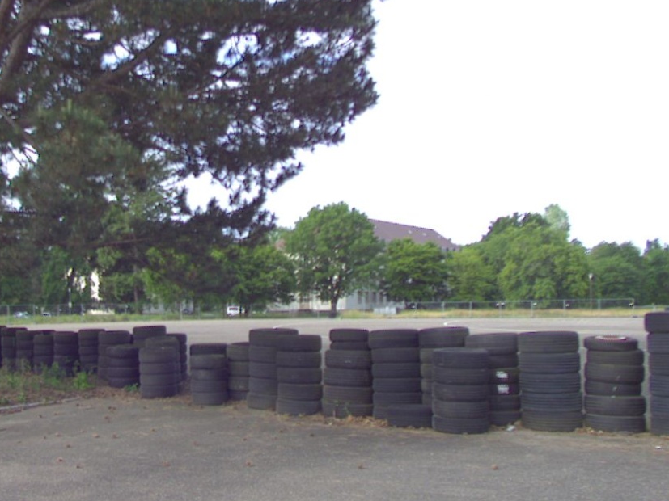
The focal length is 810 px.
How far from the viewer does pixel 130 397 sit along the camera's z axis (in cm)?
1349

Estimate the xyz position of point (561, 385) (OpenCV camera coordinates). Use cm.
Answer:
(248, 148, 970)

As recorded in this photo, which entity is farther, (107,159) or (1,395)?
(1,395)

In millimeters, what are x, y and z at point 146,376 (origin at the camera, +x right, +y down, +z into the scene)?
(-3072, 2026, 12989)

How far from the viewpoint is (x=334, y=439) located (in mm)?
9152

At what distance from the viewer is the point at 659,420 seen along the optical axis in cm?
945

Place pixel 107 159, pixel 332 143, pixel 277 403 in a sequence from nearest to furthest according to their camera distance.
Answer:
pixel 107 159 → pixel 277 403 → pixel 332 143

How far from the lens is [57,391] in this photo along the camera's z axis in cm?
1299

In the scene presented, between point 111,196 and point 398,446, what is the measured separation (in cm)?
423

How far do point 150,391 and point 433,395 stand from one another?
4859 millimetres

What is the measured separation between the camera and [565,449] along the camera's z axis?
8.55m

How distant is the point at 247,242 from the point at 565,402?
7.35 metres

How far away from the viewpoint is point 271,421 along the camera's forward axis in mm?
10806

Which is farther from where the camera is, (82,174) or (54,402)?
(54,402)

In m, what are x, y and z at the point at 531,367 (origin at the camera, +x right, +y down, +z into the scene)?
(2.21, 1.33, 9.93)

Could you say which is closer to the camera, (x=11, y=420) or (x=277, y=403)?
(x=11, y=420)

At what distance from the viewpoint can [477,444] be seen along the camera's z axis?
8947 millimetres

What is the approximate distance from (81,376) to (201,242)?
3.26 m

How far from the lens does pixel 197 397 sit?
12.1 m

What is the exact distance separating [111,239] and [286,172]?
13.9 feet

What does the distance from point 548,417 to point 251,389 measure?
14.6 ft

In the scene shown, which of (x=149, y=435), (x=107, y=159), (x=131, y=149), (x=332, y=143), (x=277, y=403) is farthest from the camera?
(x=332, y=143)

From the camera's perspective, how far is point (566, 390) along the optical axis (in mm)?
9646
